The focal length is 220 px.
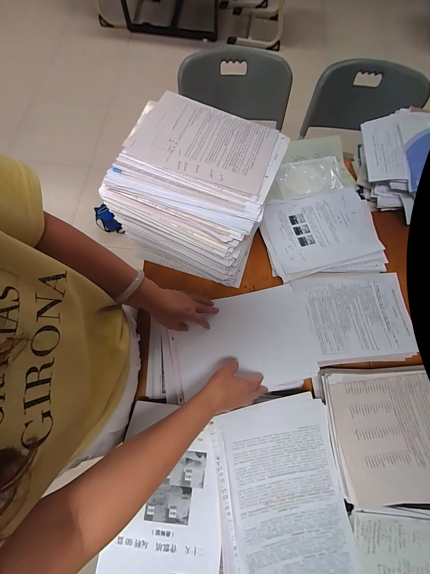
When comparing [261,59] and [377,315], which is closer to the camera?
[377,315]

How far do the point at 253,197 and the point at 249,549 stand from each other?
2.060 feet

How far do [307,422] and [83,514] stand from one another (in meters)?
0.392

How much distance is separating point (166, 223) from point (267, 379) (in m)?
0.394

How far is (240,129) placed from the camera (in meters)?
0.486

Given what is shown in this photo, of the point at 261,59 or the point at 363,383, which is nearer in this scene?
the point at 363,383

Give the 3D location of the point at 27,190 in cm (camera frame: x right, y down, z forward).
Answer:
(-21.9, -11.2, 25.8)

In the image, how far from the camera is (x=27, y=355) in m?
0.214

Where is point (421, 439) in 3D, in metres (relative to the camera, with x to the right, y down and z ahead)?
(0.404, 0.299, 0.434)

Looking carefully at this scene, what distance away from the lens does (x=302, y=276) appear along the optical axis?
1.912 feet

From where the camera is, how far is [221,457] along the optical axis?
420mm

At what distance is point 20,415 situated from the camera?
0.647ft

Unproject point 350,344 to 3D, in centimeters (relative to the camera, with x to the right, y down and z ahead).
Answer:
(33.7, 14.4, 55.3)

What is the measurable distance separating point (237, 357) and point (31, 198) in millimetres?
447

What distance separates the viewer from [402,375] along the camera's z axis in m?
0.466

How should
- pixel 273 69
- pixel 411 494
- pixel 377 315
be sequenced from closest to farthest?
1. pixel 411 494
2. pixel 377 315
3. pixel 273 69

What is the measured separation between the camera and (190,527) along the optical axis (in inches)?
15.65

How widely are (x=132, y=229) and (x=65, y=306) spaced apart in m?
0.323

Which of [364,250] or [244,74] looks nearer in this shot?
[364,250]

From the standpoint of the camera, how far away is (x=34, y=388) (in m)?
0.218

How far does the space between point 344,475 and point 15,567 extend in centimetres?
48.0

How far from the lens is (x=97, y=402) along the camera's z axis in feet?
0.986

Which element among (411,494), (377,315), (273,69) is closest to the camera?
(411,494)
